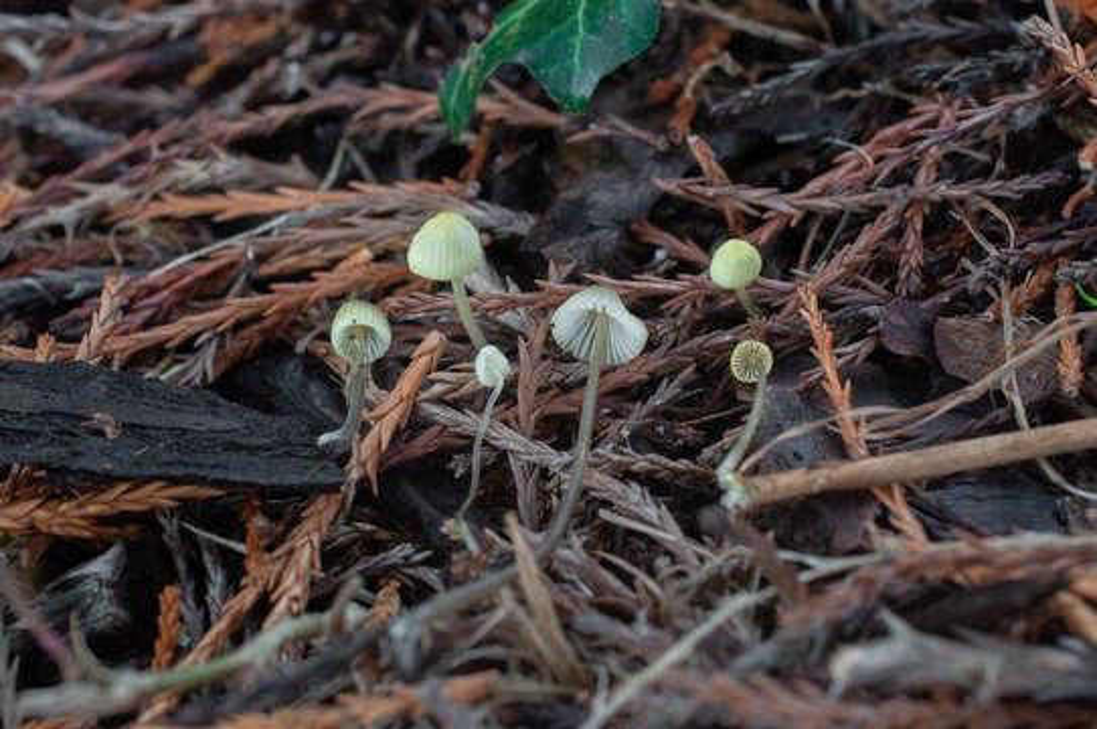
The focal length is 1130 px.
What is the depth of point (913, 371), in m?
0.164
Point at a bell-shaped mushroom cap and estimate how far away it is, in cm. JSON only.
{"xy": [585, 320], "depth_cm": 16.6}
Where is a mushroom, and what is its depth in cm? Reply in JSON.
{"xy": [600, 349], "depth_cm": 15.6}
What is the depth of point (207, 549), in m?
0.158
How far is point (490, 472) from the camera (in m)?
0.162
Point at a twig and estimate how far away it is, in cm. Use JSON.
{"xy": [177, 677], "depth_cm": 12.3}
